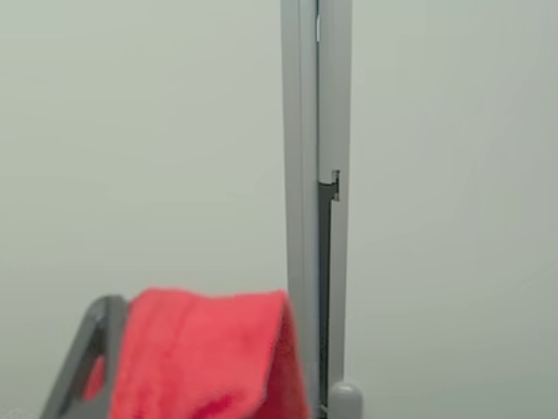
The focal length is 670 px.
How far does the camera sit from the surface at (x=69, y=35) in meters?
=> 0.728
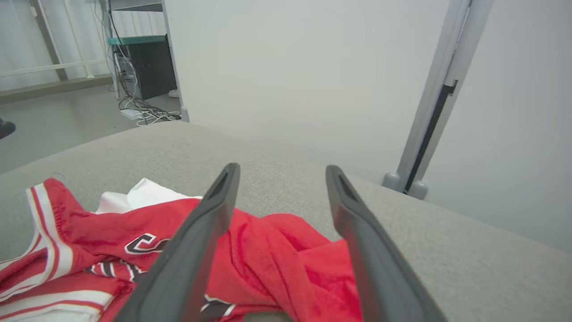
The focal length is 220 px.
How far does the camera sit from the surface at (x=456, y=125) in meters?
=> 0.466
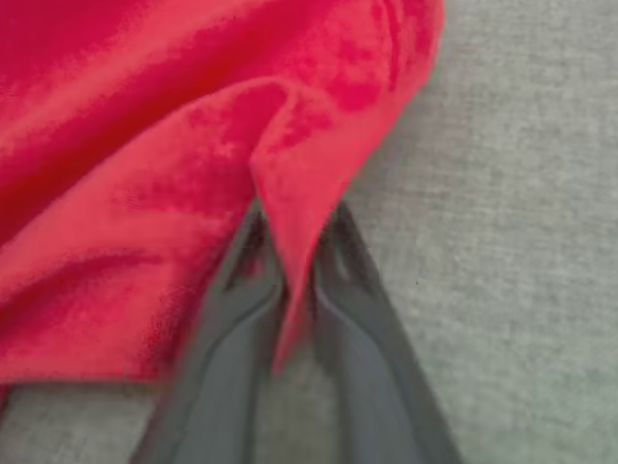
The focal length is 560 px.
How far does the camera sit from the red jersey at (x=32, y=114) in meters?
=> 0.104
